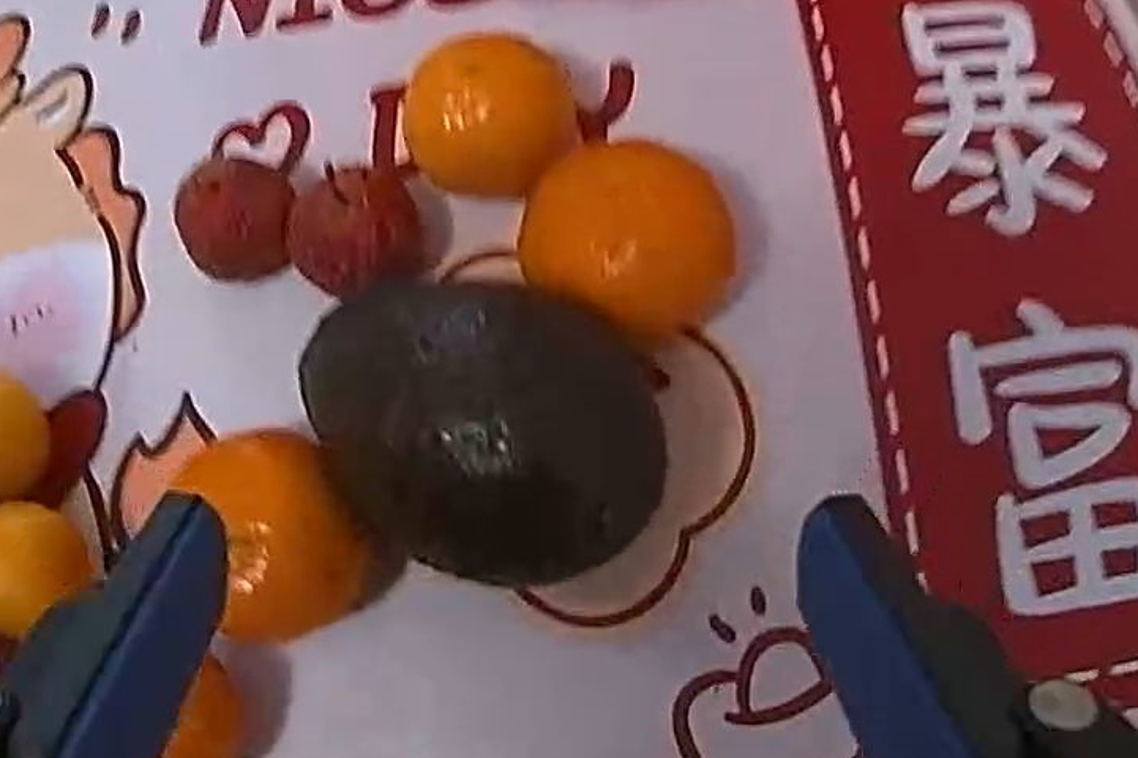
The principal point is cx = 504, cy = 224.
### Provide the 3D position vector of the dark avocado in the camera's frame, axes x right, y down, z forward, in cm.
(-0.4, 3.0, 16.6)

